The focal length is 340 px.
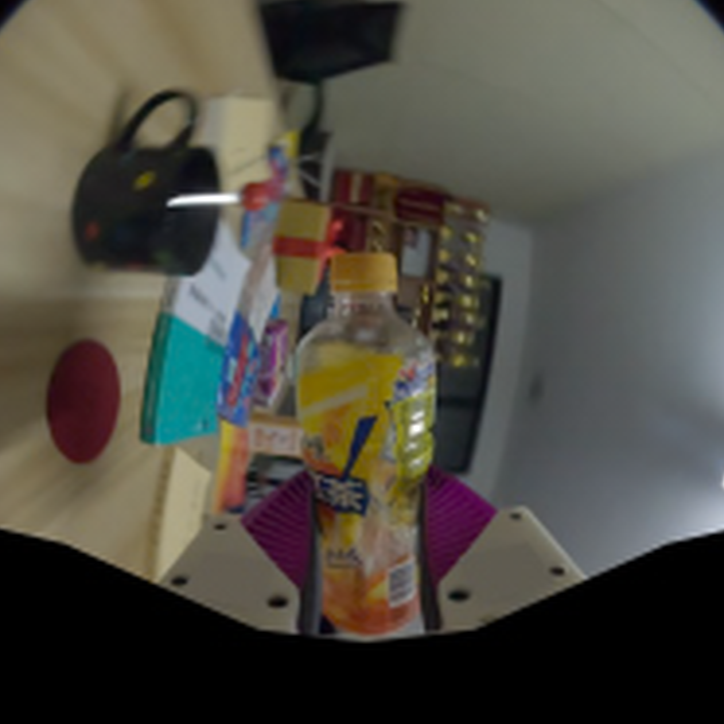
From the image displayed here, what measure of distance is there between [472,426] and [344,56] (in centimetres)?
370.3

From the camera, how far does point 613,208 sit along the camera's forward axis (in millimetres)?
2008

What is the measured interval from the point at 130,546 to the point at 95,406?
154 millimetres

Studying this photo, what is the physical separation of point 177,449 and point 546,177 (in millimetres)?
2993

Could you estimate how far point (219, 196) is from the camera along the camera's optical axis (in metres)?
0.208

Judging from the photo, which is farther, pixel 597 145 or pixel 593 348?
pixel 593 348

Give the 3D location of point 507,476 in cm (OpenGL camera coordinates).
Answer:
(171.8, -139.6, -363.3)

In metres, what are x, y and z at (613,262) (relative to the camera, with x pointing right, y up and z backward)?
(2.039, 0.755, -2.110)

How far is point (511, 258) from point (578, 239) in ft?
3.061

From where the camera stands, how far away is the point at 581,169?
1.868 meters

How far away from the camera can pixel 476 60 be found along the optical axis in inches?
45.46

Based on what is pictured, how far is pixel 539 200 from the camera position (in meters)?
2.647

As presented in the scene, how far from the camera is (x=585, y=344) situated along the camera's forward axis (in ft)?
8.238

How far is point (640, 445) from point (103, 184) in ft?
9.072

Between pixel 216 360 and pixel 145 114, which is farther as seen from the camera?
pixel 216 360

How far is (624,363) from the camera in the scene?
2003 mm

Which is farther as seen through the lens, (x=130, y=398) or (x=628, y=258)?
(x=628, y=258)

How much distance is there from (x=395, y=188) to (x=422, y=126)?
3.426 feet

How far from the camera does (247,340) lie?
1.903 feet

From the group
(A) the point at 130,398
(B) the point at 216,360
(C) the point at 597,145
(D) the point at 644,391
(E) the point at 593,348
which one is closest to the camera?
(A) the point at 130,398

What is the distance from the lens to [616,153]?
1.464 meters

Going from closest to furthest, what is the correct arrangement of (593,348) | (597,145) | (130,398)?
(130,398) → (597,145) → (593,348)

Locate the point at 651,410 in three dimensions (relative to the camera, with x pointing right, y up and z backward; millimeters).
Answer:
(1994, -395, -1672)
